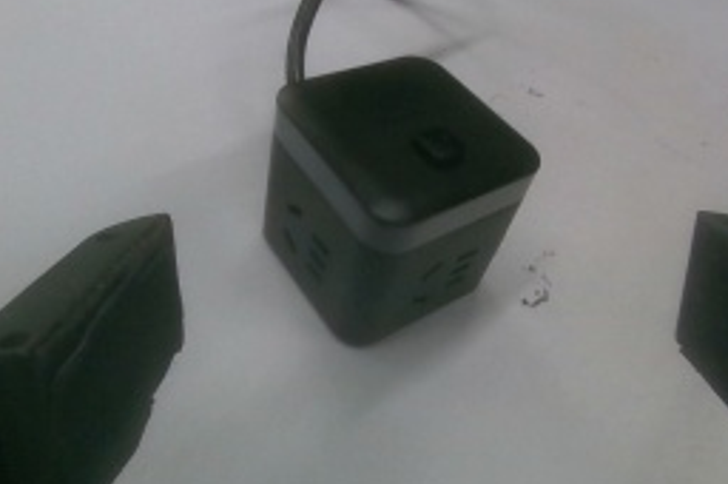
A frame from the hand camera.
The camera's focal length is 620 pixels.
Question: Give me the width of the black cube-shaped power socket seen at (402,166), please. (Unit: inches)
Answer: Just about 3.1 in.

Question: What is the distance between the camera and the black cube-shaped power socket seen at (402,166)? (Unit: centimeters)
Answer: Roughly 15.9 cm from the viewpoint.

